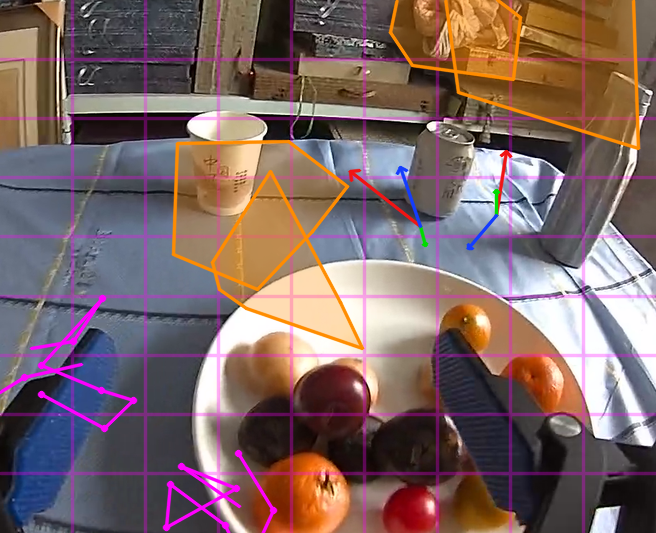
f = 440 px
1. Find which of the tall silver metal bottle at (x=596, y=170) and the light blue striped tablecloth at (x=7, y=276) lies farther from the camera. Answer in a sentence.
The tall silver metal bottle is further away.
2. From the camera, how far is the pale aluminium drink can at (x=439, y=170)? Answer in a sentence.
Its depth is about 440 mm.
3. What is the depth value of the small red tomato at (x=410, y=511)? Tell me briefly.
Maybe 197 mm.
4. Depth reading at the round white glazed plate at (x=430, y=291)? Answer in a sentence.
The camera is 342 mm from the round white glazed plate at (x=430, y=291).
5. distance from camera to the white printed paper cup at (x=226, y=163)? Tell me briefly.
Roughly 376 mm from the viewpoint.
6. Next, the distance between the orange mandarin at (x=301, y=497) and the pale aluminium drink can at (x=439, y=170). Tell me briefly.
Roughly 351 mm in a straight line.
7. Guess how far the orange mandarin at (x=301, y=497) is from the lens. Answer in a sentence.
The orange mandarin at (x=301, y=497) sits about 182 mm away.
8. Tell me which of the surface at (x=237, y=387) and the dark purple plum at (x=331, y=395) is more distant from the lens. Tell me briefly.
Farther: the surface at (x=237, y=387)
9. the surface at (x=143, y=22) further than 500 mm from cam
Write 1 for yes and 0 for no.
1
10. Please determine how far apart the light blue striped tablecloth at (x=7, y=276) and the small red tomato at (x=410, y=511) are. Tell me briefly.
About 338 mm apart.
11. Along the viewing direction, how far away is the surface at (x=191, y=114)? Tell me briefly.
Roughly 1215 mm.
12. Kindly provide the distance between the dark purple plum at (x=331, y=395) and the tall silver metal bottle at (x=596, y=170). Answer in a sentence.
That's roughly 367 mm.
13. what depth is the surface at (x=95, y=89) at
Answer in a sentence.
That's 1077 mm.
